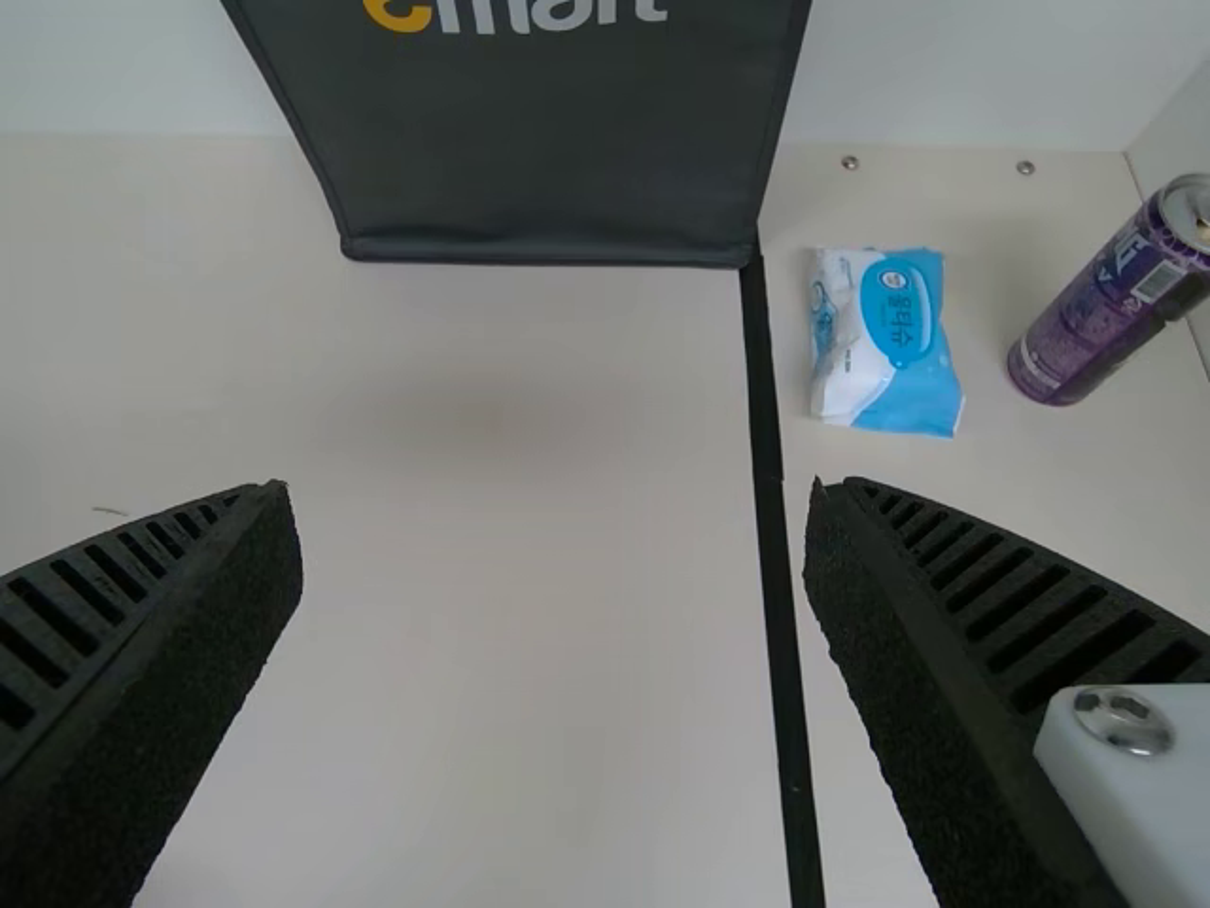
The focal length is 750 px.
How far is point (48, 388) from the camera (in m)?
0.494
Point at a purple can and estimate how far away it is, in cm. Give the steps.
Pixel: (1106, 313)
Endpoints: (1091, 261), (1163, 328)
Apparent size = sqrt((1163 - 1091)^2 + (328 - 261)^2) = 98 px
Real size: about 5.3 cm
Distance from the camera = focal length * real size / apparent size = 750 * 5.3 / 98 = 40.6 cm
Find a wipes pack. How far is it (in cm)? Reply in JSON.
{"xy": [883, 341], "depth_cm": 45.3}
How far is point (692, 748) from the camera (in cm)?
40.5
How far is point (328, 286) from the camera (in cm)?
53.3
